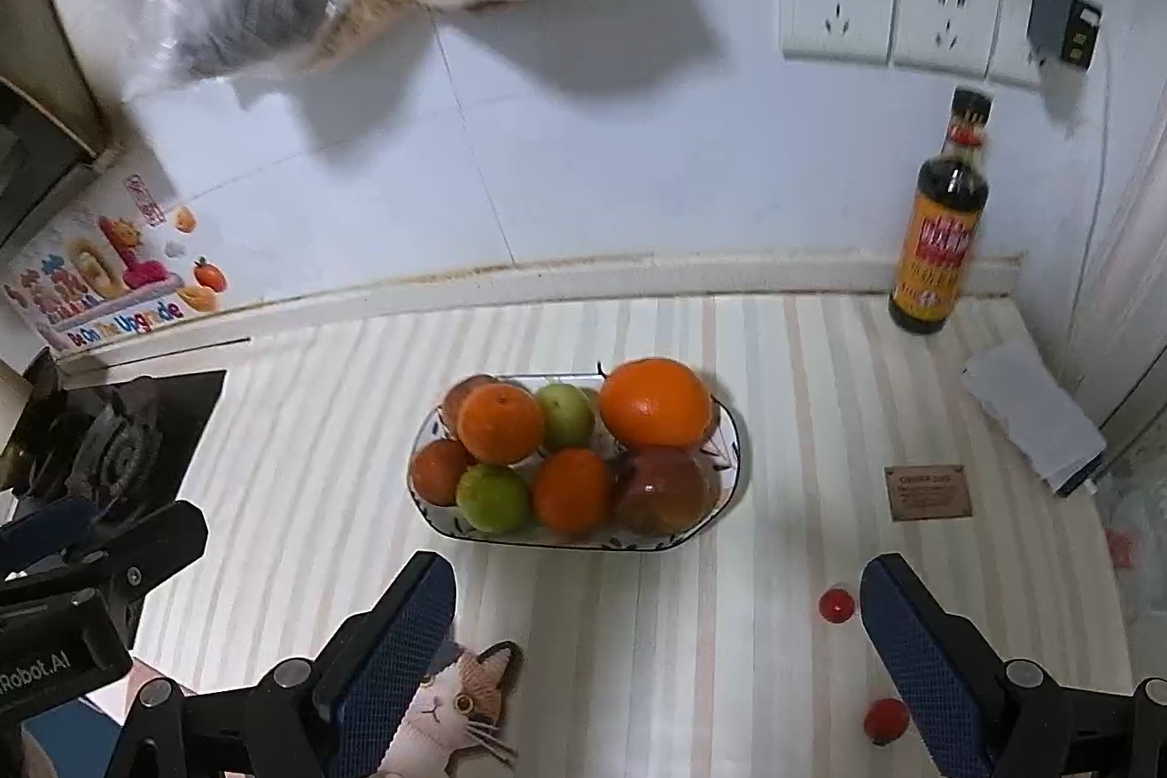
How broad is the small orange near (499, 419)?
Edge to edge, the small orange near (499, 419) spans 64 millimetres.
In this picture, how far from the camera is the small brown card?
The photo places the small brown card at a depth of 406 millimetres.
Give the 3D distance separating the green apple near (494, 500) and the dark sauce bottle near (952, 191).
distance from the green apple near (494, 500) to the dark sauce bottle near (952, 191) is roughly 427 millimetres
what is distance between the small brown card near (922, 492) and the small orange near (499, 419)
As the crow flies, the small brown card near (922, 492) to the small orange near (499, 419) is 333 millimetres.
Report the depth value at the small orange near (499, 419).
From the lens, the small orange near (499, 419) is about 369 millimetres away.
